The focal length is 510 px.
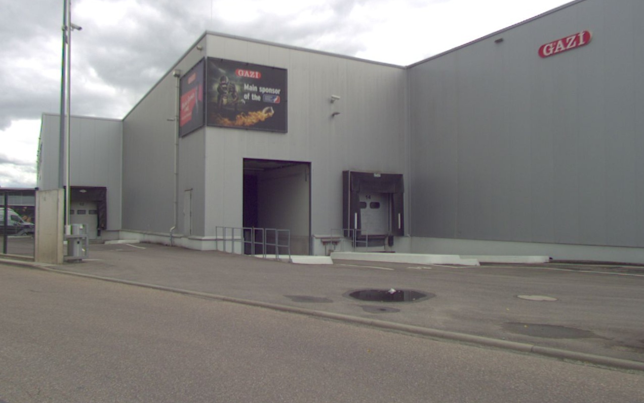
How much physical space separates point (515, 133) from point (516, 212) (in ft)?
10.7

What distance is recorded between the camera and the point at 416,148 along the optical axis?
27.1 meters

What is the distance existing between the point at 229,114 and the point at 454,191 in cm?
1133

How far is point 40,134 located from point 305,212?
25037 millimetres

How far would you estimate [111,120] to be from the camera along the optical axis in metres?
40.6

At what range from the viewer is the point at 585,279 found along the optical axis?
13.0 meters

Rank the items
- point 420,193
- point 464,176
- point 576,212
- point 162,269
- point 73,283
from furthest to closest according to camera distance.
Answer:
1. point 420,193
2. point 464,176
3. point 576,212
4. point 162,269
5. point 73,283

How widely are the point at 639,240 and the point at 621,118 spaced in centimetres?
408

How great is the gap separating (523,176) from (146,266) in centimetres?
1571

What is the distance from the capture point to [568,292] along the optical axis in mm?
10153

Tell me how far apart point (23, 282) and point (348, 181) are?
16.8 metres

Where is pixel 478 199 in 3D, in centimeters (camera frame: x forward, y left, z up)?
(2363, -705, 10)

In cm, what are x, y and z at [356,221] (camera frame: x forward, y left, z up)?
(2507, -166, -96)

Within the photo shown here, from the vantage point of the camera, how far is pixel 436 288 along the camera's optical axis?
33.4ft

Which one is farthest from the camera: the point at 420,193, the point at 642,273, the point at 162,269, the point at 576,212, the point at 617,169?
the point at 420,193

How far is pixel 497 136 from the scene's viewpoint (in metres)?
22.8

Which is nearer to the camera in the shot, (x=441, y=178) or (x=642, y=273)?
(x=642, y=273)

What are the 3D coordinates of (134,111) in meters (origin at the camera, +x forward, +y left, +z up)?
(36.08, 13.74, 6.38)

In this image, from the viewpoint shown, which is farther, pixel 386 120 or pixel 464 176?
pixel 386 120

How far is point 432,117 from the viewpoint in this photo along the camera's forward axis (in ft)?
86.5

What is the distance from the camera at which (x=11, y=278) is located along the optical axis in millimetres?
11512

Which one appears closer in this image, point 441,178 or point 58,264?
point 58,264

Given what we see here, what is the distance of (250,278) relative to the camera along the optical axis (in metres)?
11.5
